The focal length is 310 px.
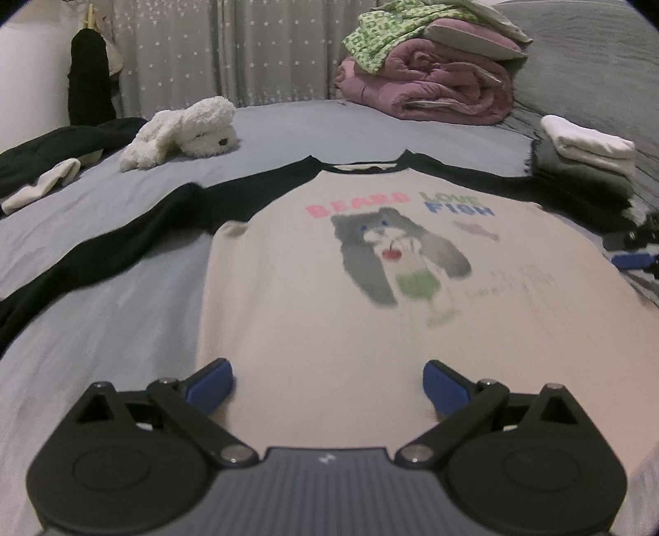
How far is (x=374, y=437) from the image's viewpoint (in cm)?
11.7

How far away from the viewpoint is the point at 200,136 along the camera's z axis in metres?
0.482

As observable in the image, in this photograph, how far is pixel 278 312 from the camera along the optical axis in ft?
0.579

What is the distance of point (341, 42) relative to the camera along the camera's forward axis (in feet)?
5.647

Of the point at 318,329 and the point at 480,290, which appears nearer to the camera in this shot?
the point at 318,329

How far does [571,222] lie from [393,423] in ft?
1.190

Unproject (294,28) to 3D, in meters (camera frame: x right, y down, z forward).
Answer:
(-0.232, -1.904, 1.615)

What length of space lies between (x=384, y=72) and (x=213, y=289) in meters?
0.993

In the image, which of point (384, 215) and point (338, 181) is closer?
point (384, 215)

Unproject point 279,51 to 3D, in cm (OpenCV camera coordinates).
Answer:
(-34.0, -174.0, 172.1)

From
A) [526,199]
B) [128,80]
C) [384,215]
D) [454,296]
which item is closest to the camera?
[454,296]

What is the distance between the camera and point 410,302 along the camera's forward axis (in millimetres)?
182

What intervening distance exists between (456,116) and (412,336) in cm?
97.6

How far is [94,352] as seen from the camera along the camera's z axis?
0.152m

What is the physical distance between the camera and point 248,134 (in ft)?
2.085

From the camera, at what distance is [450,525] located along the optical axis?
0.039 metres

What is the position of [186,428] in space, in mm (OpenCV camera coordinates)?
(-36, 35, 67)

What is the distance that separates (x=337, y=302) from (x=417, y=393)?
2.94 inches

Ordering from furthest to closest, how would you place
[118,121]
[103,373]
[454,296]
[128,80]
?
[128,80] → [118,121] → [454,296] → [103,373]

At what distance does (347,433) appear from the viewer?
11.9 centimetres

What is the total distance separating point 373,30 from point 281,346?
1262mm

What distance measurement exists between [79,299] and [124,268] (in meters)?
0.049
